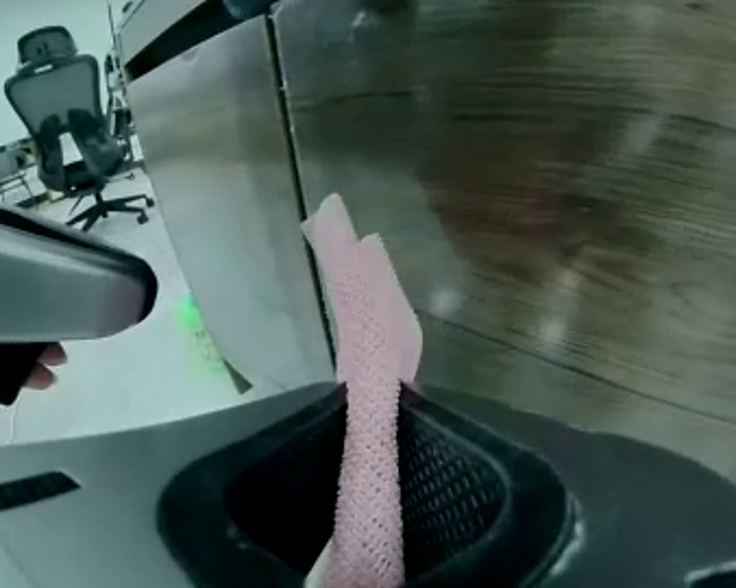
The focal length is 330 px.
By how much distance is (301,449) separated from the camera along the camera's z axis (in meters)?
0.077

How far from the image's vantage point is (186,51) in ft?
0.757

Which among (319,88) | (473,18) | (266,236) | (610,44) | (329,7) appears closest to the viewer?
(610,44)

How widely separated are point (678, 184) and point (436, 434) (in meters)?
0.120

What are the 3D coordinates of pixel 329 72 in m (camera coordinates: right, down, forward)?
(-0.022, -0.123, 0.158)

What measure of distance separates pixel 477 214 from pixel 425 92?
0.064 m

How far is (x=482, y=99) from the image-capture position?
0.389 ft

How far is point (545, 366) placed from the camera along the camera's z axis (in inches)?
6.86

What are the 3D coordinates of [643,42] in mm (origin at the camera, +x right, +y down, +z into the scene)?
(95, -80, 70)

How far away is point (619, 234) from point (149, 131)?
0.516 meters

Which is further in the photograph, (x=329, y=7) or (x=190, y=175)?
(x=190, y=175)

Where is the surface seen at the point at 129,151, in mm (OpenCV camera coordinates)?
(-1436, -785, 1591)

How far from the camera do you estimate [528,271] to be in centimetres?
15.1

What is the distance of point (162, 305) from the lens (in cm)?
107.9

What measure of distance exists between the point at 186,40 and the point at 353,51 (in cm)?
22.0

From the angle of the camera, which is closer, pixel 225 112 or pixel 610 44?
pixel 610 44

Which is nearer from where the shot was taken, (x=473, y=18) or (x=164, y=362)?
(x=473, y=18)

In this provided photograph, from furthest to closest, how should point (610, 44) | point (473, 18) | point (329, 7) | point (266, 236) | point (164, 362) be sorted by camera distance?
1. point (164, 362)
2. point (266, 236)
3. point (329, 7)
4. point (473, 18)
5. point (610, 44)

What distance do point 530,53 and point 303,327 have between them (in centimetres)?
30.4

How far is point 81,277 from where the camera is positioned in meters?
0.086

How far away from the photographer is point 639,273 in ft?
0.380

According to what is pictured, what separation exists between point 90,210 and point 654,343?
243.3 cm

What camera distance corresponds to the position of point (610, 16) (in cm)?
7.1
